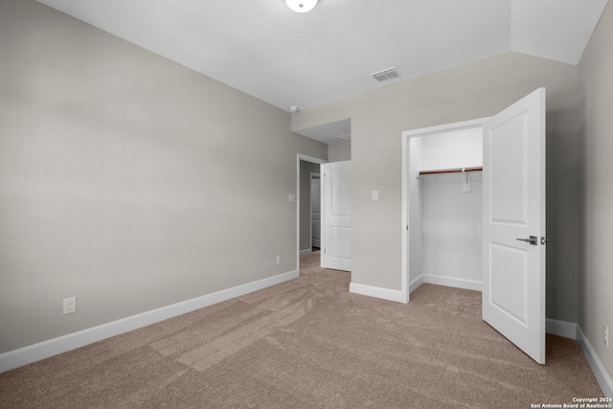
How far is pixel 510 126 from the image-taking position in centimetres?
232

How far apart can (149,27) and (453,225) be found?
4.31 m

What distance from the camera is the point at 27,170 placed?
204 cm

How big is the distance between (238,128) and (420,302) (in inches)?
127

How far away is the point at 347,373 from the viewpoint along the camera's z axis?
189 centimetres

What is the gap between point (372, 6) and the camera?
81.6 inches

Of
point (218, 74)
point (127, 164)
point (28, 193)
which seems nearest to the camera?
point (28, 193)

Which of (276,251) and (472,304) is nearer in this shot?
(472,304)

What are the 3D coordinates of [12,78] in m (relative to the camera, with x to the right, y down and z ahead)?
(-2.15, -0.93, 1.98)

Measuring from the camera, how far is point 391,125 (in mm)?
3438

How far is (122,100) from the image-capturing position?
2.54m

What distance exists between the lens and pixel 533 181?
2.05 meters

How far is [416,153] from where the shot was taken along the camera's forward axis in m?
3.94

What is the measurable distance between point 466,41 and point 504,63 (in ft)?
1.75

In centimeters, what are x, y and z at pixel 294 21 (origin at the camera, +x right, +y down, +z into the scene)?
(-10, -153, 226)

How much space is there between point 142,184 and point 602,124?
3740 mm

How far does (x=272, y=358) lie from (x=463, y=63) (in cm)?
345

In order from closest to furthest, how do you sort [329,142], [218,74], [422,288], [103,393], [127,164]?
[103,393] < [127,164] < [218,74] < [422,288] < [329,142]

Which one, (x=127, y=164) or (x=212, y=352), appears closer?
(x=212, y=352)

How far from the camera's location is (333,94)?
3.74 metres

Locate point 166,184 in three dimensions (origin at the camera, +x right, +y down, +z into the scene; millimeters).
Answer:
(-1491, -214, 2869)

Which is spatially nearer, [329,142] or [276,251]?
[276,251]

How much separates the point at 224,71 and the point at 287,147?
1576 millimetres
